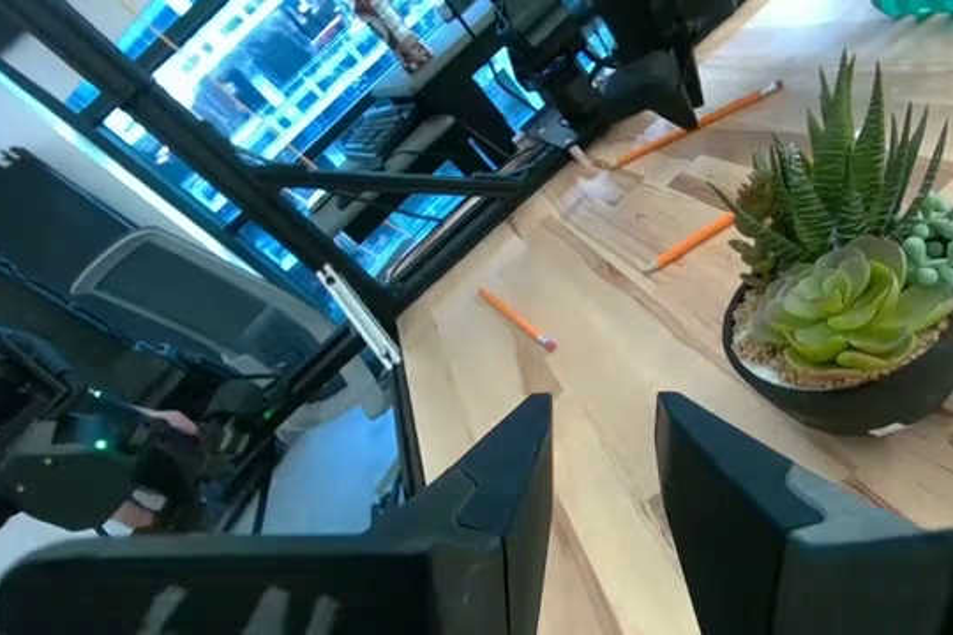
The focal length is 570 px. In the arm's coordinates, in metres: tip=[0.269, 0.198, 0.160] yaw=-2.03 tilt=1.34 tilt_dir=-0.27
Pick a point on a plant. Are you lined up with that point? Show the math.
Plant: at (840, 316)
Going straight down, the gripper lands: below the picture
Offset right in the picture ≈ 0.045 m
Offset up in the picture ≈ 0.097 m
Picture right, in the arm's axes = (cos(yaw), sin(yaw)) = (cos(-2.03), sin(-2.03)) = (-0.443, -0.896)
Picture up, in the arm's axes = (-sin(yaw), cos(yaw)) = (0.896, -0.443)
Move = offset right * picture right + offset up * picture up = 0.045 * (-0.443, -0.896) + 0.097 * (0.896, -0.443) = (0.067, -0.083) m
Goal = tip + move = (0.269, 0.198) + (0.067, -0.083) = (0.336, 0.115) m
Distance to move = sqrt(0.067^2 + (-0.083)^2) = 0.107 m
Lined up (within 0.02 m)? 0.107 >= 0.02, so no
